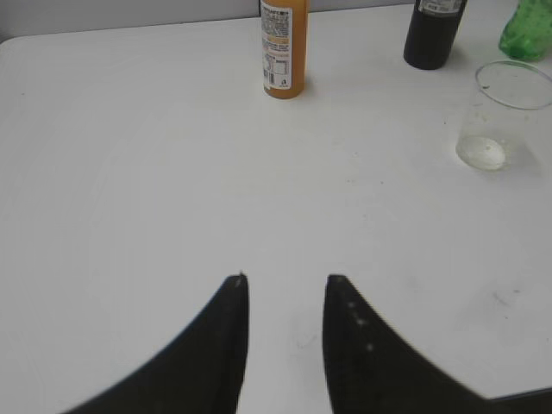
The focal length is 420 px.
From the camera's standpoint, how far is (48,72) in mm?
561

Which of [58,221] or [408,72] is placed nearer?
[58,221]

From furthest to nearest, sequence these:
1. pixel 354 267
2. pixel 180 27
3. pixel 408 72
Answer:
1. pixel 180 27
2. pixel 408 72
3. pixel 354 267

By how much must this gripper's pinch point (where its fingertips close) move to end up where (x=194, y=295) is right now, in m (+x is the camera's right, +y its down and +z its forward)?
(-0.071, 0.055, 0.239)

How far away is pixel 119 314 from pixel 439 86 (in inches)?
17.81

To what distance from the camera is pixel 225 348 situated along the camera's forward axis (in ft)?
0.270

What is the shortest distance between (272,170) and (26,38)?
1.435 ft

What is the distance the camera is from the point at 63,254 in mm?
384

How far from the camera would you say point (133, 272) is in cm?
37.3

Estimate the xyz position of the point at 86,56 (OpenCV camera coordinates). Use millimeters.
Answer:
(-258, -186, 584)

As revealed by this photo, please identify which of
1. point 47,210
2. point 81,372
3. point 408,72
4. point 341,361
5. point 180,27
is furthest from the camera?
point 180,27

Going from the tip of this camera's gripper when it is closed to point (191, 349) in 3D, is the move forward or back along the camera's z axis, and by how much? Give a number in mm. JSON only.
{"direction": "back", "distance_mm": 40}

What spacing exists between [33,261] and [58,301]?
51 millimetres

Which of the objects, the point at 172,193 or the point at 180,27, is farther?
the point at 180,27

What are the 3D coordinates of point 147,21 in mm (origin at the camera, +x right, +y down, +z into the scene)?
(-190, -254, 635)

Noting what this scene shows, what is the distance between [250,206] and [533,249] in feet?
0.861

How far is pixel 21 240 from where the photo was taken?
394 mm

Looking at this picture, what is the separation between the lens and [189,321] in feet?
1.131

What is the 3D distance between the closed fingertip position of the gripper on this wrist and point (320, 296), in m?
0.247

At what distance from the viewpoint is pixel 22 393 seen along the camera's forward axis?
0.310 m

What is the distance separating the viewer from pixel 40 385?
0.314 meters

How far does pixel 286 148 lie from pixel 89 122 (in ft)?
0.765

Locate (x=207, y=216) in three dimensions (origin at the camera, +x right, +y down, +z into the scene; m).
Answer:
(-0.067, 0.023, 0.412)

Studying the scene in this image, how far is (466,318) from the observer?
0.346 metres

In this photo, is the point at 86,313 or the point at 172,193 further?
the point at 172,193

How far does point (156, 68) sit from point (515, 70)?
421 millimetres

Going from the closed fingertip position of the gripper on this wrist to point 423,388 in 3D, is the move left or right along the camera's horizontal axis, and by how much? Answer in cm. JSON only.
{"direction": "right", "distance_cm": 2.1}
